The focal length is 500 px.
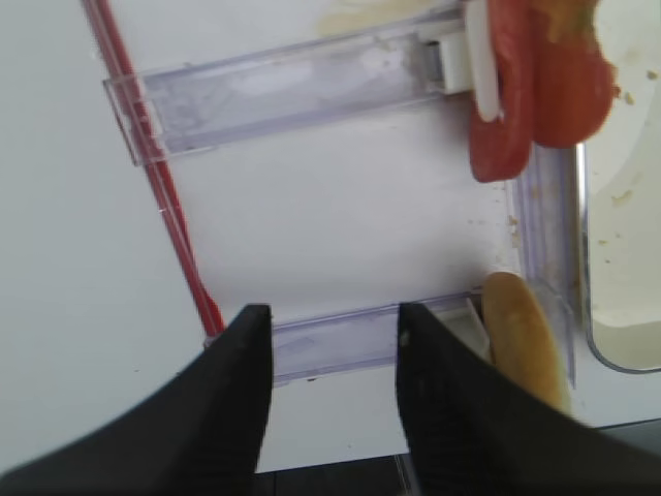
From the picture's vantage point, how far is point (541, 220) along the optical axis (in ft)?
0.81

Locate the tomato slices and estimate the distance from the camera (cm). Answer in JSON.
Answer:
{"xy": [537, 84], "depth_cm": 17.6}

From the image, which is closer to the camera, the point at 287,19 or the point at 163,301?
the point at 287,19

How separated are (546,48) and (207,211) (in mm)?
161

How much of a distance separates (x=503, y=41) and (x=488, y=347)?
0.405 feet

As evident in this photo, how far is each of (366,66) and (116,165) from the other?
0.406ft

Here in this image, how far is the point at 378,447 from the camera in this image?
0.30 meters

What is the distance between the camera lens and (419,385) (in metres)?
0.10

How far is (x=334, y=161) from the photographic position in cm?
23.6

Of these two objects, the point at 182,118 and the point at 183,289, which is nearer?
the point at 182,118

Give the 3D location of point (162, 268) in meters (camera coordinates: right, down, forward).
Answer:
(-0.086, 0.022, 0.258)

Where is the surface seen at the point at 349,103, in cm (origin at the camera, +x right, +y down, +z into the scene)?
(0.8, -5.4, 22.6)

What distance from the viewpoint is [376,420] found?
0.972 feet

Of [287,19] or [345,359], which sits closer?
[287,19]

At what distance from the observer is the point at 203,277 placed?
260mm

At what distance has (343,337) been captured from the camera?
0.898 feet

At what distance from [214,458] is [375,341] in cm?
21.3

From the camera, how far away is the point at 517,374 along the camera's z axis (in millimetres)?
183
